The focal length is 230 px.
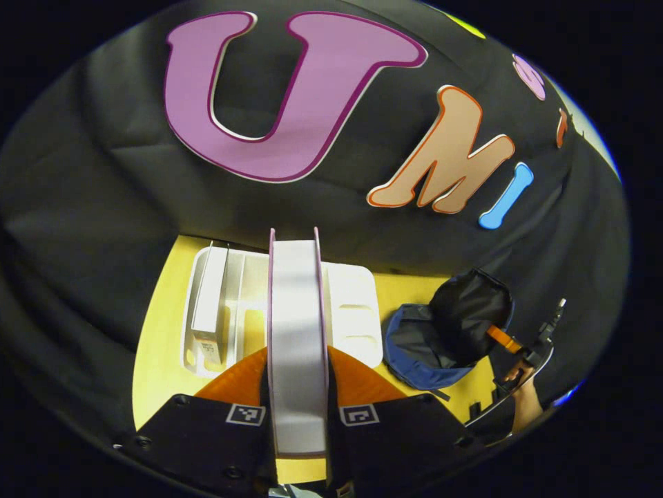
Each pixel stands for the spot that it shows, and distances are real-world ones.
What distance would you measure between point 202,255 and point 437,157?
0.44 meters

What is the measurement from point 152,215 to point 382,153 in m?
0.48

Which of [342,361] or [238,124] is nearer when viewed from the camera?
[342,361]

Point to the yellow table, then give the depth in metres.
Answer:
(152, 353), 0.270 metres

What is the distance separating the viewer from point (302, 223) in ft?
1.46

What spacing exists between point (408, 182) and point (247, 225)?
330 mm

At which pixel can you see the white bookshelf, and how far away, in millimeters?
(354, 311), 401 millimeters

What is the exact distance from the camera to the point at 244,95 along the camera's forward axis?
0.648 ft

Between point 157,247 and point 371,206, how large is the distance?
0.54m

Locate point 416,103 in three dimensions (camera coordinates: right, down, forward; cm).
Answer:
(14.1, -25.0, 24.8)

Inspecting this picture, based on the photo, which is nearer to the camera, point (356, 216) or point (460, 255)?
point (356, 216)

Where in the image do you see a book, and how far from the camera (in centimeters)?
(296,332), 11.0 centimeters

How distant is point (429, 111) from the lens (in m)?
0.26

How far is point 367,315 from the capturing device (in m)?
0.41

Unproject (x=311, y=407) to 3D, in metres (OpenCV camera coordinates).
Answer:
(-0.006, 0.090, 0.083)

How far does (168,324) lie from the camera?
329 millimetres

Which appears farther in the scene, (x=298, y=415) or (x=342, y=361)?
(x=342, y=361)

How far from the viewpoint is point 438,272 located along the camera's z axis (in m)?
0.82

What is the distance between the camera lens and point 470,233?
629 mm

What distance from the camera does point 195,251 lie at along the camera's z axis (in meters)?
0.49

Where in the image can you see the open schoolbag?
(440, 338)
